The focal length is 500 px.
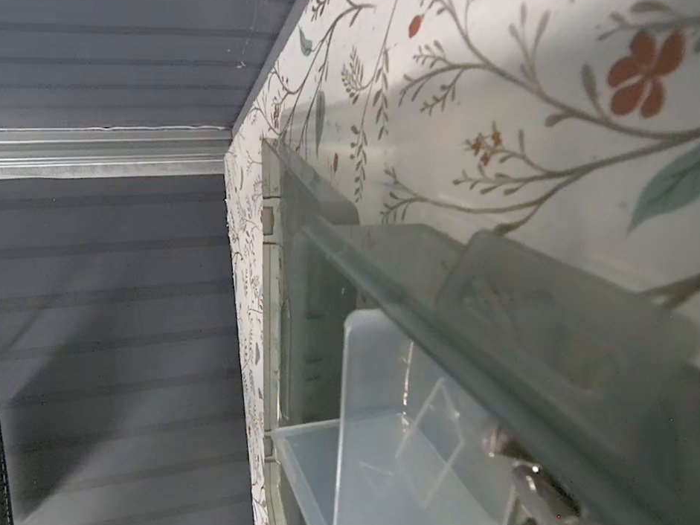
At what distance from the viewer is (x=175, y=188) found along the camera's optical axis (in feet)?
2.165

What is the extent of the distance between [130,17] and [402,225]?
290mm

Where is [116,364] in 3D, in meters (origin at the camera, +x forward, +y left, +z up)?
(0.620, 0.310, -0.127)

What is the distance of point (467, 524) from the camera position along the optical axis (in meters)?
0.138

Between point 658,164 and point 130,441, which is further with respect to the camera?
point 130,441

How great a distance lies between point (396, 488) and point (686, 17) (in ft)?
0.351

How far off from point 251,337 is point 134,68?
267 mm

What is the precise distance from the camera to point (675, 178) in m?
0.104

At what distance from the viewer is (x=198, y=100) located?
0.546 m

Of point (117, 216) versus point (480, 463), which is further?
point (117, 216)

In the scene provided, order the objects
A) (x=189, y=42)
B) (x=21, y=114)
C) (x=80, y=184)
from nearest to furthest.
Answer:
1. (x=189, y=42)
2. (x=21, y=114)
3. (x=80, y=184)

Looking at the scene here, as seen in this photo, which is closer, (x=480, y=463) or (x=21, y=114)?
(x=480, y=463)

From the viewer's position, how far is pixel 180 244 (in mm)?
659

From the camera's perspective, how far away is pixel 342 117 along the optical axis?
253 mm

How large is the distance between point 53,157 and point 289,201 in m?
0.418

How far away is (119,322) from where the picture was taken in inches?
24.58

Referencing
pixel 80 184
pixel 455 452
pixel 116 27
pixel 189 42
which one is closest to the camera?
pixel 455 452

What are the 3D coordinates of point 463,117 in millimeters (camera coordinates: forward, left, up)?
(163, -33, 41)

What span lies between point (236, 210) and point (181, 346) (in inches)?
8.53

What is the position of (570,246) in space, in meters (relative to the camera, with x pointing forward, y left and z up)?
(0.127, -0.051, 0.003)

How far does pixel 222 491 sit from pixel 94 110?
0.487m

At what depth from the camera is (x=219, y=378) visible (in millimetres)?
670

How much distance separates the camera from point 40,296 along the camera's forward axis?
1.937 feet
